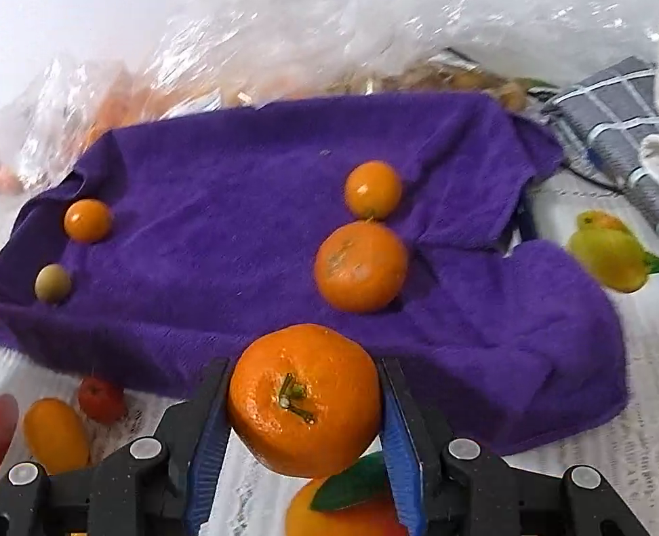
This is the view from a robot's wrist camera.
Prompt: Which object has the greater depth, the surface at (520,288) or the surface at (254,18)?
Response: the surface at (254,18)

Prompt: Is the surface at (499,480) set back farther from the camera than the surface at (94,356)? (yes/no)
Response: no

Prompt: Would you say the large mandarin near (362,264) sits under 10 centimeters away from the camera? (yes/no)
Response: no

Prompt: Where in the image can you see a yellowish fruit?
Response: (53,284)

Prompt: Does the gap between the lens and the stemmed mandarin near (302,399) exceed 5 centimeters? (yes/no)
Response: yes

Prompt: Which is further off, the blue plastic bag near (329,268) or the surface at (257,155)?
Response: I can't find the blue plastic bag in this picture.

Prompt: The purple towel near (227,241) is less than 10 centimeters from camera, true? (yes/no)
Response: no

